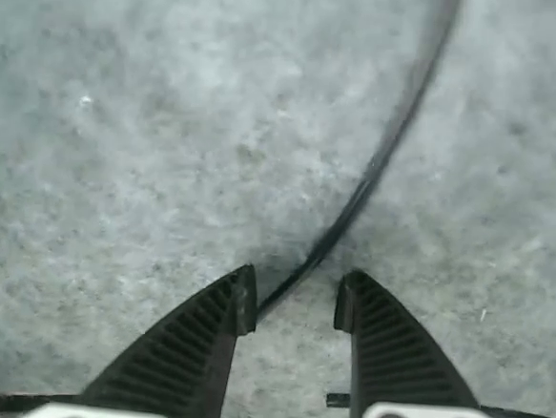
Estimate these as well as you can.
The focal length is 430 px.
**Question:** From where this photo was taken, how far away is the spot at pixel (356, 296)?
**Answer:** 4.5in

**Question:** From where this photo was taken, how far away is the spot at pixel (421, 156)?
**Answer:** 4.4in

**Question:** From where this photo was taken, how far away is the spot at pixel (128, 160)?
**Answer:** 4.7in

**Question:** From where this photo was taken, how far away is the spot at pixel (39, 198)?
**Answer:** 5.0in

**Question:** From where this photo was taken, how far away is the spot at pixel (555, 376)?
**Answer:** 5.8in

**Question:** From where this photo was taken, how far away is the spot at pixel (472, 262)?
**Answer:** 5.0in

